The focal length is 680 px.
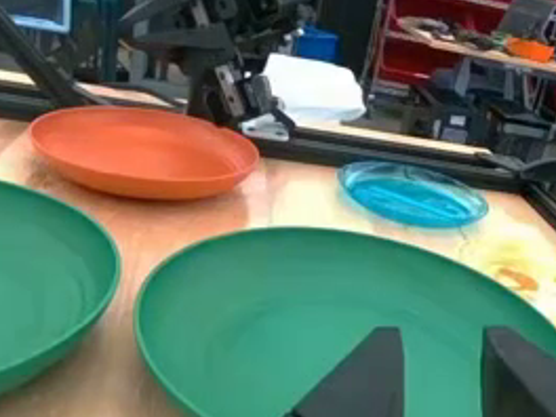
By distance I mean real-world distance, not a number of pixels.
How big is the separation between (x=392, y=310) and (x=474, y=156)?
421mm

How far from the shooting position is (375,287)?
0.460m

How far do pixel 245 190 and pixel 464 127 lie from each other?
8.022 feet

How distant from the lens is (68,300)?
1.343 ft

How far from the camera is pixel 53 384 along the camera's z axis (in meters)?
0.353

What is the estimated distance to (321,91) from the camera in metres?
2.511

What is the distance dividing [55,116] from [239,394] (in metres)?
0.380

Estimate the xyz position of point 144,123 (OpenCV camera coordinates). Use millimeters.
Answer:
(-126, -82, 691)

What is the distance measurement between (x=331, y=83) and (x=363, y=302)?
2.319 meters

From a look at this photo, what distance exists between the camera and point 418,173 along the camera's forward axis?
2.445 feet

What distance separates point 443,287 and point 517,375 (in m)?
0.379

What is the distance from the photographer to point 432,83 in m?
3.201

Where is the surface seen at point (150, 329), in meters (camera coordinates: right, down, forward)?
(-0.061, 0.060, 0.346)

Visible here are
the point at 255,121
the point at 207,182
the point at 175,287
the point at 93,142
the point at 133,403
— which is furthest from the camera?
the point at 255,121

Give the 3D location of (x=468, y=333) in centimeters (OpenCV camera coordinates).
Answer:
(11.8, 7.8, 40.9)

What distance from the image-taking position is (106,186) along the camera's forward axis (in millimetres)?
553

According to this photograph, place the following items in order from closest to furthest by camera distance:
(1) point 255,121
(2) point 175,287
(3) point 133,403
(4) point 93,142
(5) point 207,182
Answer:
(3) point 133,403 < (2) point 175,287 < (5) point 207,182 < (4) point 93,142 < (1) point 255,121

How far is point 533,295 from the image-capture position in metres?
0.527

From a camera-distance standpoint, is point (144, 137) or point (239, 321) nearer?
point (239, 321)

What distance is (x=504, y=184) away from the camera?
0.760 m

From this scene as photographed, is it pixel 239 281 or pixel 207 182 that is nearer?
pixel 239 281

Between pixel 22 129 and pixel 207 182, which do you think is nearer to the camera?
pixel 207 182

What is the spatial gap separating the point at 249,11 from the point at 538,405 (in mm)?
534
